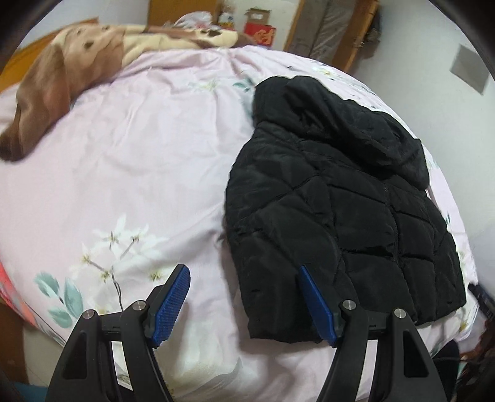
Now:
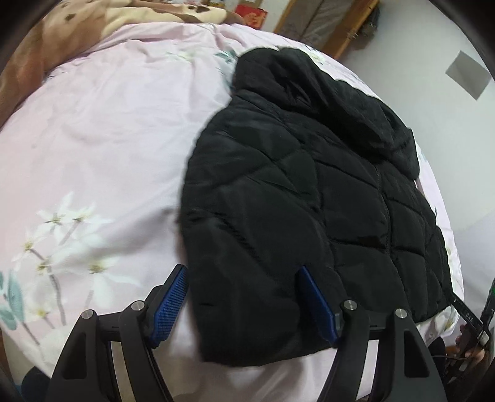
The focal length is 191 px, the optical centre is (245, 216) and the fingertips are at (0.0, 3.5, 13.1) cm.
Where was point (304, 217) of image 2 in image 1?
[320, 232]
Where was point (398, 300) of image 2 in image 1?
[404, 302]
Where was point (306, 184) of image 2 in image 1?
[321, 205]
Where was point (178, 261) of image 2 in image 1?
[222, 270]
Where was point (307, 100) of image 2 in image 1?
[320, 127]
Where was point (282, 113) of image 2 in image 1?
[299, 142]
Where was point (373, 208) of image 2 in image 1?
[380, 221]
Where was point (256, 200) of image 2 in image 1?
[285, 219]
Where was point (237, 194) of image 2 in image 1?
[270, 215]
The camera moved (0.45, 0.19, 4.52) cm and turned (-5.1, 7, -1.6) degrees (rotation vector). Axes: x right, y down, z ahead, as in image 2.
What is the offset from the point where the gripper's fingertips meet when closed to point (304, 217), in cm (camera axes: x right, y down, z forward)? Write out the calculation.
Match in image 1: (320, 232)
Lens distortion: too large to triangulate
Estimated depth ≈ 14.6 cm
Right of the camera = (x - centre x) · depth / focal length = (304 - 245) · 14.6 / 191 = 4.5 cm
Down from the camera = (y - centre y) · depth / focal length = (217 - 216) · 14.6 / 191 = 0.1 cm
Offset = (right, down, depth) - fingertips = (4.5, 0.1, 14.6) - (0.0, 3.5, 13.1) = (4.5, -3.4, 1.5) cm
Would closing now pinch that exact spot? no
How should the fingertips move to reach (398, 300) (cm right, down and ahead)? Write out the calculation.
Match in image 1: (404, 302)
Lens distortion: too large to triangulate
Estimated depth ≈ 15.1 cm
Right of the camera ≈ 17.8 cm
Down from the camera ≈ 9.8 cm
Offset = (right, down, depth) - fingertips = (17.8, 9.8, 15.1) - (0.0, 3.5, 13.1) = (17.8, 6.3, 2.0) cm
Would closing now pinch that exact spot? no
